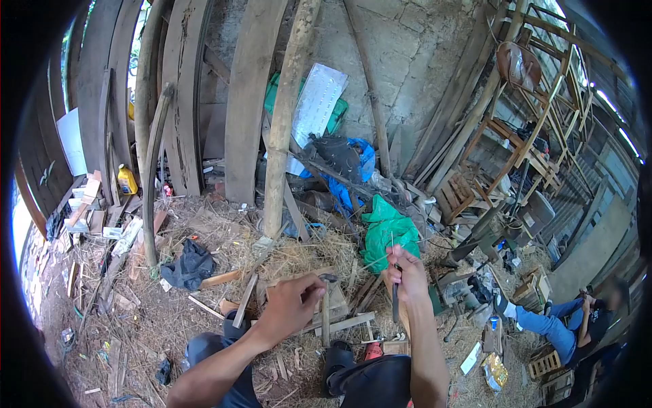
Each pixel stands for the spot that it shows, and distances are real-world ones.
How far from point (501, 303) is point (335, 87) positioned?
6.023ft

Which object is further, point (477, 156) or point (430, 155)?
point (477, 156)

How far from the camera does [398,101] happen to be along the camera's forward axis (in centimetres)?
127.8

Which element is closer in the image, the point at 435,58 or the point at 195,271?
the point at 195,271

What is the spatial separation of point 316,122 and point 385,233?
72.0cm

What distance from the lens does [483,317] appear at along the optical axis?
0.902 metres

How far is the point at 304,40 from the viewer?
0.578m

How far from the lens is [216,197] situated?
3.388 feet

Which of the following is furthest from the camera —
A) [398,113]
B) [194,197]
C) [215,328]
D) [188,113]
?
[398,113]

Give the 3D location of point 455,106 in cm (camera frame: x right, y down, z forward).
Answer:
(90.2, -77.4, 123.0)

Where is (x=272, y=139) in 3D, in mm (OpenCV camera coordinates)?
(-232, -269, 744)

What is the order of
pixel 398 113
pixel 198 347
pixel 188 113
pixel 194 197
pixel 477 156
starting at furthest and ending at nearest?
pixel 477 156 → pixel 398 113 → pixel 194 197 → pixel 188 113 → pixel 198 347

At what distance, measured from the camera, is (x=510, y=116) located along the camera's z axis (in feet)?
4.549

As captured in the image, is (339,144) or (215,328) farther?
(339,144)

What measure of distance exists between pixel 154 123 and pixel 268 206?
0.653 m

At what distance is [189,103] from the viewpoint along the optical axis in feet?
2.245

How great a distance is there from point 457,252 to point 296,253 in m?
0.770

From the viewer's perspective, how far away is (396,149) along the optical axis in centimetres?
145.3

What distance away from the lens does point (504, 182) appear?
3.913ft

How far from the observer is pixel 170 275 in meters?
0.646

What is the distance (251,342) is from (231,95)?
2.982 ft

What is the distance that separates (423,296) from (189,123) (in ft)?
3.568

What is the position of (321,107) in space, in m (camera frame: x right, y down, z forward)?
(-0.071, -0.589, 1.107)
